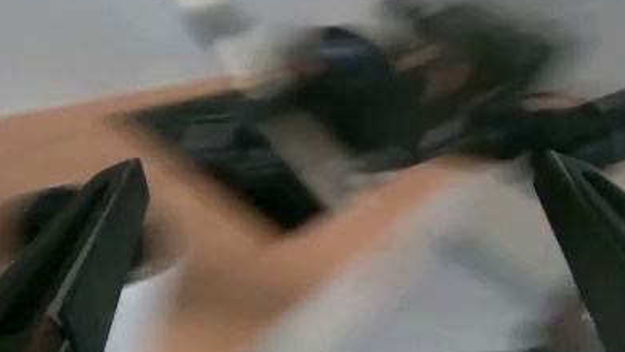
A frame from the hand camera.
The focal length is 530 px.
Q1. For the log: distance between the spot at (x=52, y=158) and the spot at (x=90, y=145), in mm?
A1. roughly 55 mm

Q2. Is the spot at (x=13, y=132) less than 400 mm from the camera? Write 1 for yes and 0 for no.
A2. 0

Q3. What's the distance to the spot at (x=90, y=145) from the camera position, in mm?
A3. roughly 726 mm

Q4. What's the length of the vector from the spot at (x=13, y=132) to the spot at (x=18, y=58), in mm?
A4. roughly 103 mm

